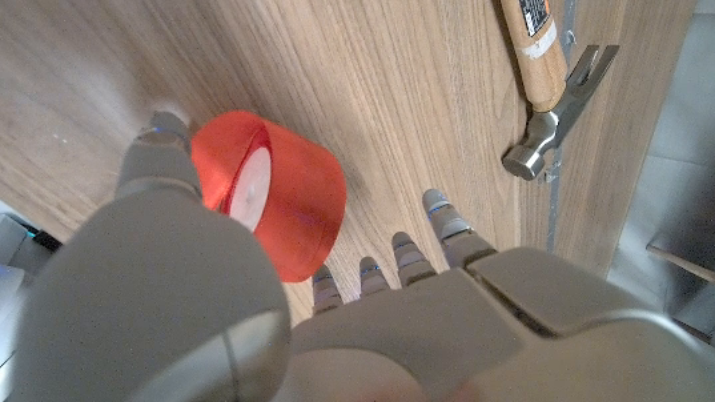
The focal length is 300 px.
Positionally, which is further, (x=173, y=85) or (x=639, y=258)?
(x=639, y=258)

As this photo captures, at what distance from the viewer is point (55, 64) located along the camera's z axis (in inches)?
5.15

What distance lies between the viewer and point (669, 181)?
0.624 metres

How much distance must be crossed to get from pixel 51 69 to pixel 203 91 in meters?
0.066

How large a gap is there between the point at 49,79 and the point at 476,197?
0.372 metres

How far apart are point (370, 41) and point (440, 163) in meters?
0.135

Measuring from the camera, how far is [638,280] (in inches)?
32.81

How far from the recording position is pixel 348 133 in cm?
23.4

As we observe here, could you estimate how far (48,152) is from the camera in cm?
14.0

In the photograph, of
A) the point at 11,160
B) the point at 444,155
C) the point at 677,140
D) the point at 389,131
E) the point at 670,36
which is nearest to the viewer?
the point at 11,160

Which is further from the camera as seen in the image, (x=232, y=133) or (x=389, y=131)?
(x=389, y=131)

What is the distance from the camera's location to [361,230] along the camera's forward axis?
11.22 inches

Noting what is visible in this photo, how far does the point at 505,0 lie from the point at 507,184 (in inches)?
7.99

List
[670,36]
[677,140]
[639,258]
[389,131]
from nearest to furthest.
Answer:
[389,131] < [670,36] < [677,140] < [639,258]

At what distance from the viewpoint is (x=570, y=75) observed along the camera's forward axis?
1.194ft

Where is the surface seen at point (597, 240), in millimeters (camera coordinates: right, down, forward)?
(509, 79, 681)

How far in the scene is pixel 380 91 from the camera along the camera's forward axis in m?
0.235

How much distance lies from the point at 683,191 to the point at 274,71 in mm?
791

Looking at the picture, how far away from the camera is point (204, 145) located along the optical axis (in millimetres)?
163

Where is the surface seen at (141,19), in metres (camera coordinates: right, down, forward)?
(-0.108, -0.083, 0.143)

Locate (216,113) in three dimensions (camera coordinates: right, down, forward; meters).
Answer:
(-0.087, -0.049, 0.178)

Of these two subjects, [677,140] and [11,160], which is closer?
[11,160]

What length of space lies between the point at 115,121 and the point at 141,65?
1.23 inches
